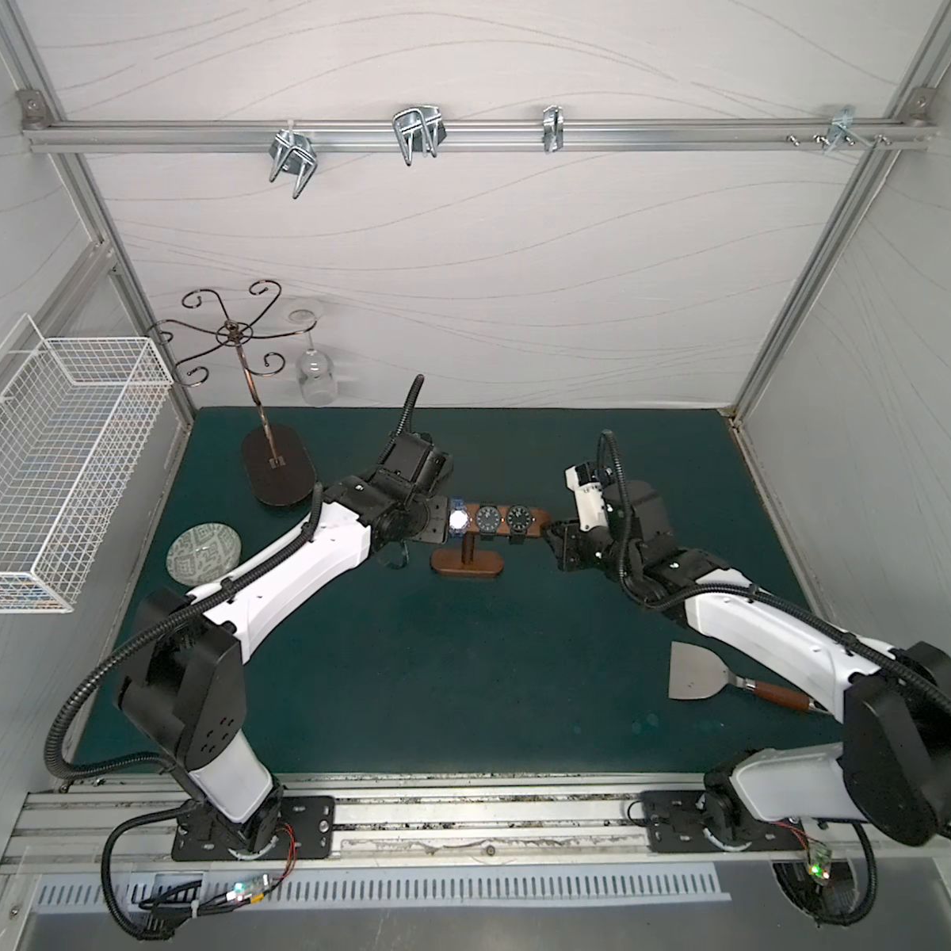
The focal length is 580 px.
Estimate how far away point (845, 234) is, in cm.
94.1
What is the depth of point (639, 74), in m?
0.80
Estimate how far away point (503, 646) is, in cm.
91.6
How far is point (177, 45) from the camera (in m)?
0.75
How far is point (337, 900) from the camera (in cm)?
70.5
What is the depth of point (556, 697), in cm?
86.4
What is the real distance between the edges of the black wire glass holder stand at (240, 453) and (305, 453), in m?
0.13
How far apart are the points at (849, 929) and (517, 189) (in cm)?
106.0
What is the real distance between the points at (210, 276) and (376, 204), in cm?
33.1
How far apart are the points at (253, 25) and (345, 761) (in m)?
0.98
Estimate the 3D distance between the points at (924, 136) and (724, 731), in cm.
88.2
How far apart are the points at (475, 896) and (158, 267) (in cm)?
107.2
